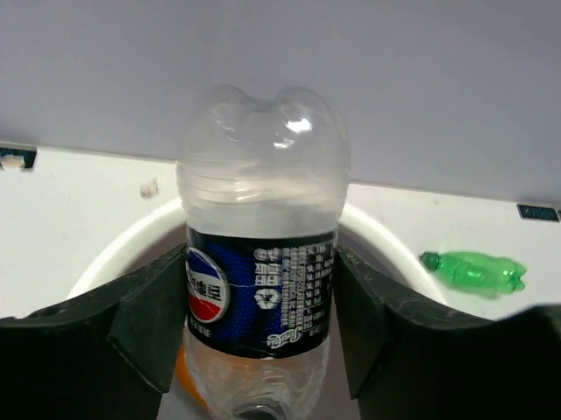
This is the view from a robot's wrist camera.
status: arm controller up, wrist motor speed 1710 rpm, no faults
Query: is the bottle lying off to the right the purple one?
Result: No, it's green.
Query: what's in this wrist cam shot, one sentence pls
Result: A black gripper holds an upside-down clear Pepsi bottle with a dark blue label over a round white container, with a green bottle lying on the white surface to the right.
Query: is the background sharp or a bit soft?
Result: A bit soft.
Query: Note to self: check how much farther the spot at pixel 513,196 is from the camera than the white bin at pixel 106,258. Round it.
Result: 50 cm
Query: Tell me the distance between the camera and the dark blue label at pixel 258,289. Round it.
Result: 12 cm
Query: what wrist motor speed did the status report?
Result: 1710 rpm
